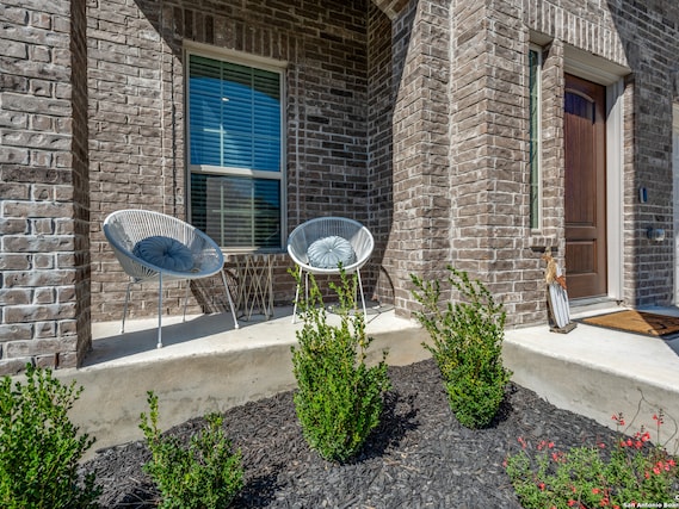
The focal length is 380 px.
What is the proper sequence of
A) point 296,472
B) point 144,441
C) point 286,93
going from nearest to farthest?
point 296,472 → point 144,441 → point 286,93

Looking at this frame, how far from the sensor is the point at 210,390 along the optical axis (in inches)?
89.2

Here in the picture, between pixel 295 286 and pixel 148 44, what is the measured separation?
240cm

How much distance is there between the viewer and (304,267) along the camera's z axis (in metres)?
2.84

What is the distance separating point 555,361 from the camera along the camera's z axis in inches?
89.6

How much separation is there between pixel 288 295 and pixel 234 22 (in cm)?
253

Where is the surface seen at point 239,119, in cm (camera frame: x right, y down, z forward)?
(-94, -126, 362)

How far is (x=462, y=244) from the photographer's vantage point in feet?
9.61

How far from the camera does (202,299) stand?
3367 millimetres

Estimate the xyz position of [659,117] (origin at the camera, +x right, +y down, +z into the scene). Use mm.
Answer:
(3228, -1386, 3847)

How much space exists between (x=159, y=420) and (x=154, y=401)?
0.96m

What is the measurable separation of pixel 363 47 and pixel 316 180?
1542 mm

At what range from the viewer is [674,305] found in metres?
4.00

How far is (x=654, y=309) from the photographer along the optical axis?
3654 mm

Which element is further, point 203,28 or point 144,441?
point 203,28

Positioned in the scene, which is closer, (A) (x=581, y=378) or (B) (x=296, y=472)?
(B) (x=296, y=472)

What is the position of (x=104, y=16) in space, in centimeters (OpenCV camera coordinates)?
(-186, -188, 306)

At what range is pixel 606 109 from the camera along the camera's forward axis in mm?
3787

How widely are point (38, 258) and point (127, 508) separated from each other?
3.97ft

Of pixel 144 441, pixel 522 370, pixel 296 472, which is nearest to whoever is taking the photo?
pixel 296 472

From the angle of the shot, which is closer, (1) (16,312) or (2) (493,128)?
(1) (16,312)

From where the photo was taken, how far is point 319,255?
10.3 feet

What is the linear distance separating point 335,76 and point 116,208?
2409 mm
